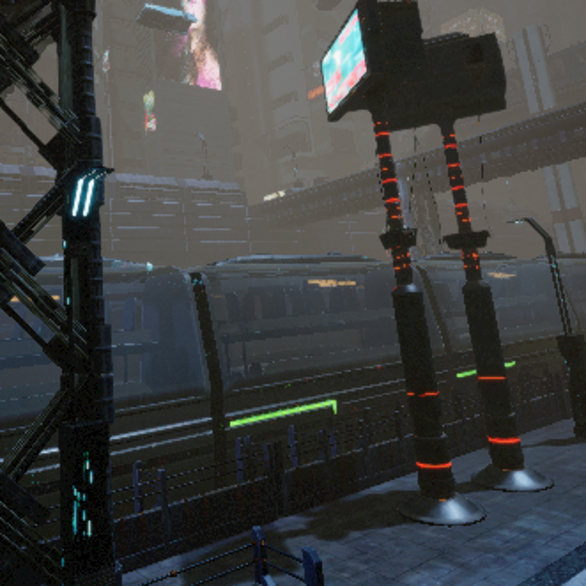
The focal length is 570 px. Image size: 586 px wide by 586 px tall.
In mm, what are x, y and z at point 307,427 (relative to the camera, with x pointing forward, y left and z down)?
(14043, -194, 2945)

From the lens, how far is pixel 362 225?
54.4m

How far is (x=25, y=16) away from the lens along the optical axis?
7070 millimetres

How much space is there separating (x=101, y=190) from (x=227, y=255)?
3593 centimetres

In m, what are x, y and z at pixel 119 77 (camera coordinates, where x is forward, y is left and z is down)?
(53.58, 17.70, -22.22)

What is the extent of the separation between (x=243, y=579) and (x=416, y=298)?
18.4ft

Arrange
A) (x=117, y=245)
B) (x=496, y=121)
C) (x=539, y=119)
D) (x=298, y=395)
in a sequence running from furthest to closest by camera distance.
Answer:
1. (x=496, y=121)
2. (x=117, y=245)
3. (x=539, y=119)
4. (x=298, y=395)

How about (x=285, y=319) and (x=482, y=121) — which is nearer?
(x=285, y=319)

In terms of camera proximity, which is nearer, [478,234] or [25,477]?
[25,477]

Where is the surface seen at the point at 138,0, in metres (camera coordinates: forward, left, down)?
(53.87, 15.97, -30.82)

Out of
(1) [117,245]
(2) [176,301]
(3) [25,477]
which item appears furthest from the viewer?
(1) [117,245]

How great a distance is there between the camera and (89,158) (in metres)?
7.61

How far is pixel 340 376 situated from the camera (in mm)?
14917

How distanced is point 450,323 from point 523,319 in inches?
278

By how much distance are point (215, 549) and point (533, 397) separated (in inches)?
506

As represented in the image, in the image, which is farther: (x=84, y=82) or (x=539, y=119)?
(x=539, y=119)

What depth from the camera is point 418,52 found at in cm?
1060

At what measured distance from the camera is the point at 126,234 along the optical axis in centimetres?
3730

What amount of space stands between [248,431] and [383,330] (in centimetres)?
766

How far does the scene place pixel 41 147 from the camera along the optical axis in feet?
25.9

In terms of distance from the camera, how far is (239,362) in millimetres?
15914

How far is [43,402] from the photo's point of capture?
9.94 metres

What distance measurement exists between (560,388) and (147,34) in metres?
49.7
